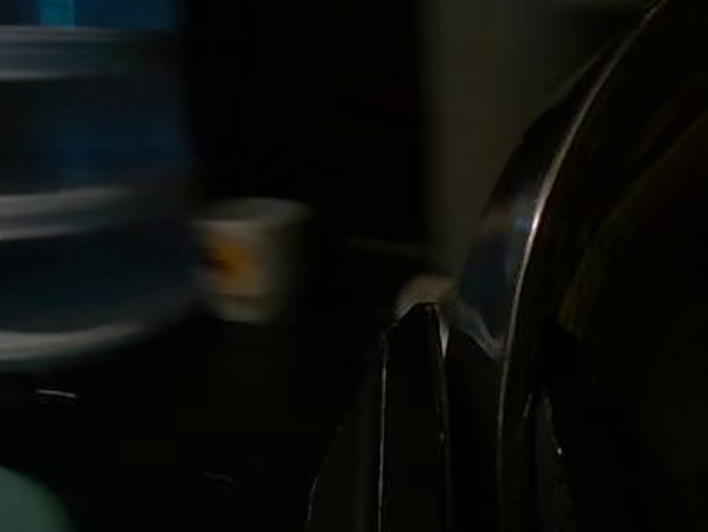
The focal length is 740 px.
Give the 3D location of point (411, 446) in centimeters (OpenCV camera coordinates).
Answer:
(0.6, 1.8, 7.3)

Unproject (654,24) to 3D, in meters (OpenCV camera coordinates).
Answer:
(0.035, -0.029, 0.083)

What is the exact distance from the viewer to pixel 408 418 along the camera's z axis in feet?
0.249

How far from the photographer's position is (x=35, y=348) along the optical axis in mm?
529

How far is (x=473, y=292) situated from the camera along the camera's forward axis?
8.5 centimetres

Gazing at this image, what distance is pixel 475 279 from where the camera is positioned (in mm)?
86

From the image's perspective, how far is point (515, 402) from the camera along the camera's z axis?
7.7 centimetres

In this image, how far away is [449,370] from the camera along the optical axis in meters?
0.084

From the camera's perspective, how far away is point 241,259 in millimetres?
567

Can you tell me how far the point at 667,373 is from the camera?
13.3cm

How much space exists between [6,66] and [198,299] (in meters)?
0.216

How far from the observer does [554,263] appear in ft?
0.256

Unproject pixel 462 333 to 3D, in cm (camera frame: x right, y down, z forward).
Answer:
(1.2, 0.8, 8.5)
